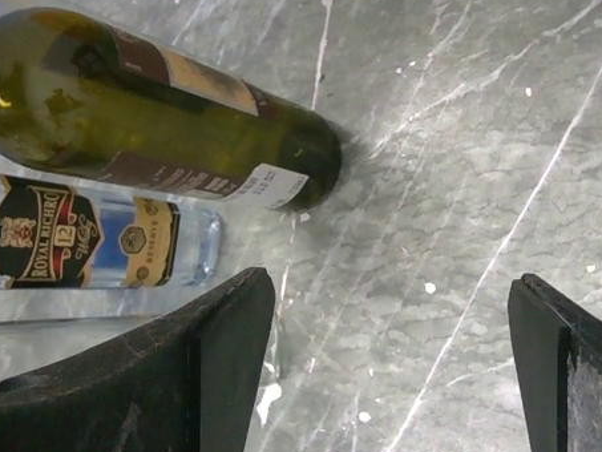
<question>From the camera's point of view, is point (x=211, y=205) more than 200 mm away?</question>
<answer>yes</answer>
<question>Point (x=502, y=146) or point (x=302, y=67), which one's closer?</question>
<answer>point (x=502, y=146)</answer>
<question>Estimate how far from the lens point (x=463, y=43) is. Report lengths in millimeters.</question>
<answer>347</answer>
<question>Given 60 mm, is point (x=245, y=318) nearer the camera than that?</question>
<answer>no</answer>
<question>How far away from the viewer does point (x=322, y=350) sit, in millimeters?</question>
<answer>397</answer>
<question>How far away from the viewer does point (x=356, y=112) sit, in millimeters?</question>
<answer>397</answer>
<question>I'd like to know the distance between point (x=211, y=205) and point (x=356, y=112). Report lengths in millimeters.</question>
<answer>151</answer>
